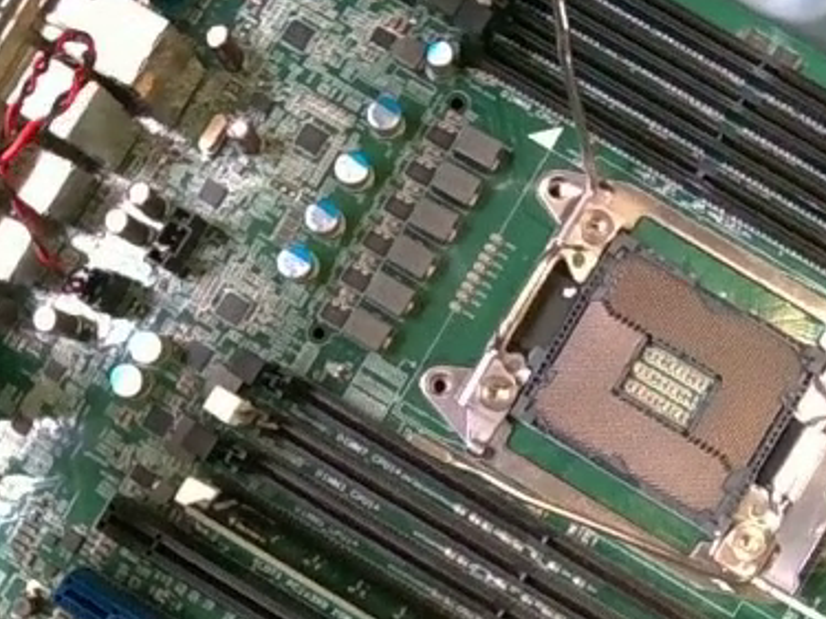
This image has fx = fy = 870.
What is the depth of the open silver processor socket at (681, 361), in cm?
21.5
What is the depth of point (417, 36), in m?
0.216
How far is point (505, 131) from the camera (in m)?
0.215
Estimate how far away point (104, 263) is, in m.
0.216
